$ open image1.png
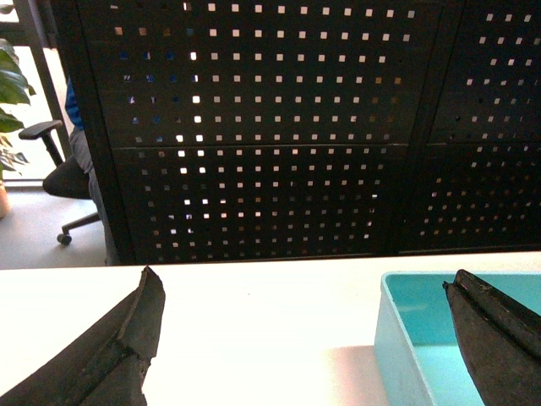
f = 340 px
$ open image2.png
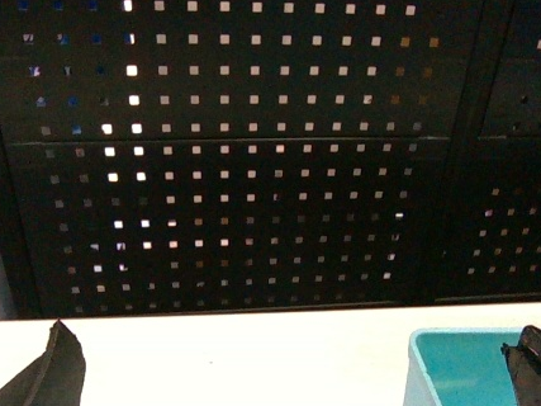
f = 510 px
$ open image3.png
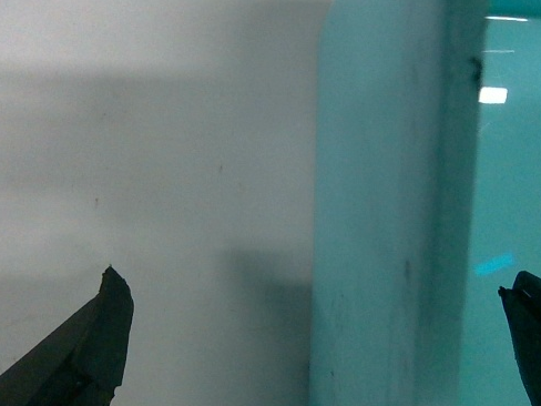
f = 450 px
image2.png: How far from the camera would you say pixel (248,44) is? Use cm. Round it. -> ~62 centimeters
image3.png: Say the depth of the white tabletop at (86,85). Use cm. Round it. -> ~12 centimeters
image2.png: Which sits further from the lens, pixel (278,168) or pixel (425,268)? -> pixel (425,268)
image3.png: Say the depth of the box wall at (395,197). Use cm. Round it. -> ~7 centimeters
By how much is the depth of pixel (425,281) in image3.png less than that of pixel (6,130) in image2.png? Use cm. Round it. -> 57 centimeters
